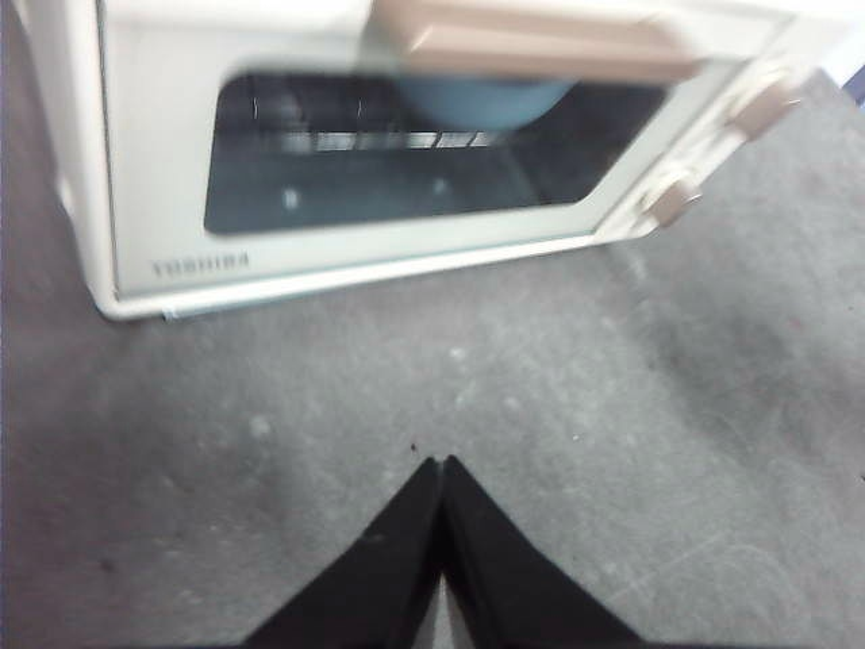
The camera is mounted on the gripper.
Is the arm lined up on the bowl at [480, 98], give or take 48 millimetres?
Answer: no
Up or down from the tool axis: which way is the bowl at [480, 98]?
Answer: up
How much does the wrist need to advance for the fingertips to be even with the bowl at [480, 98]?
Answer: 196 millimetres
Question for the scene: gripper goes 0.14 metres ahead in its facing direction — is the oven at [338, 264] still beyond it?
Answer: yes
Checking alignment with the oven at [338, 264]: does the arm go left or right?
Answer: left
